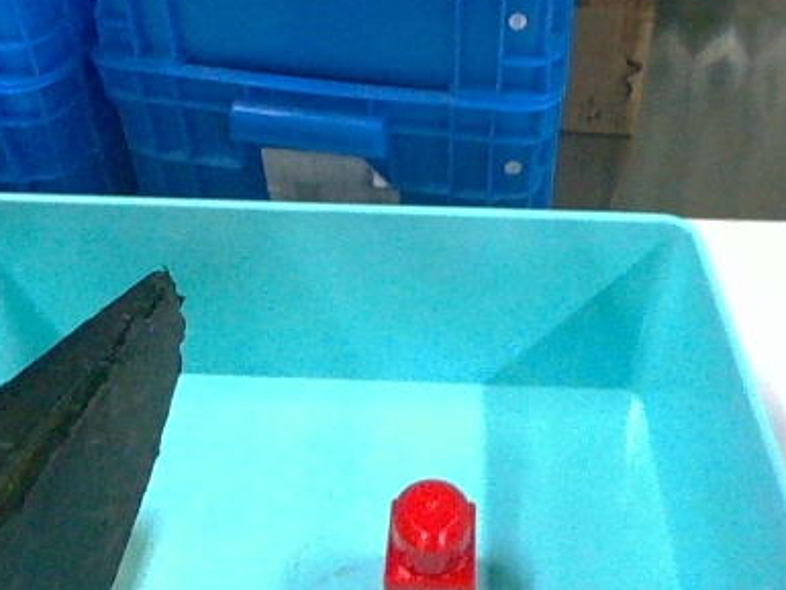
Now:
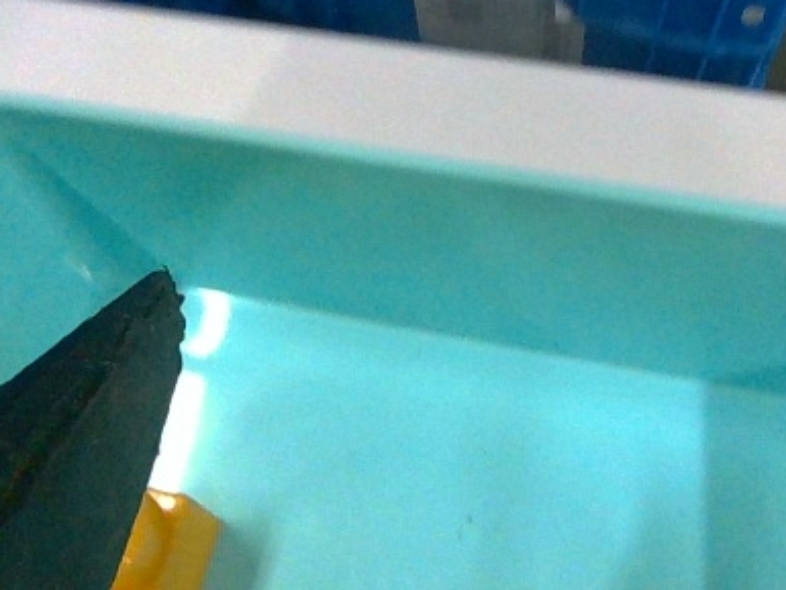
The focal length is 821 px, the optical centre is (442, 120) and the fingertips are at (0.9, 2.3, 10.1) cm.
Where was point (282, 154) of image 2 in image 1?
[189, 225]
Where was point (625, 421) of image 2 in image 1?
[426, 419]
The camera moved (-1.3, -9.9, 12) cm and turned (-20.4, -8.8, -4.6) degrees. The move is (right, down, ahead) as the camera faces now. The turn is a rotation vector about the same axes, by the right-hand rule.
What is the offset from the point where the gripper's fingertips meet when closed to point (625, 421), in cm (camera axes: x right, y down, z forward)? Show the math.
In image 1: (426, 419)
Lens distortion: small
Without the rotation = (426, 419) rotated by (20.4, 8.8, 4.6) degrees = (540, 118)
Shift in y = 118 - 421 = -303 px
Pixels from centre = 118 - 120 = -2 px
Depth = (focal length × move down - pixels from centre × move ahead) / shift = (821 × (-9.9) - (-2) × 12) / (-303) = (-8127.9 - (-24)) / (-303) = -8103.9 / (-303) = 26.7 cm
Right of the camera = (x - centre x) × depth / focal length = (625 - 442) × 26.7 / 821 = 6.0 cm
Down from the camera = (y - centre y) × depth / focal length = (421 - 120) × 26.7 / 821 = 9.8 cm
From the fingertips = (right, down, depth) - fingertips = (6.0, 9.8, 26.7) - (0.9, 2.3, 10.1) = (5.1, 7.5, 16.6) cm
Between the fingers? no
